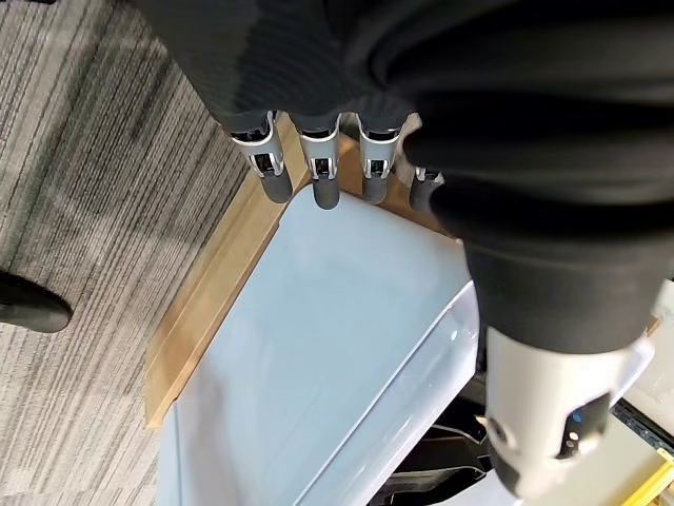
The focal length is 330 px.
- Tell me the distance from the camera to the surface at (5, 305). Report lengths in mm.
- 456 millimetres
- Identify the one closer to the camera: the surface at (153, 137) or the surface at (427, 326).
- the surface at (427, 326)
- How far is the surface at (54, 63) from the surface at (339, 458) (mm)?
- 520 millimetres
- How much farther into the scene does the surface at (54, 63) lie than the surface at (339, 458) (mm)?
- 216 millimetres
- Check which of the surface at (333, 134) and the surface at (511, 346) is farther from the camera.
- the surface at (333, 134)
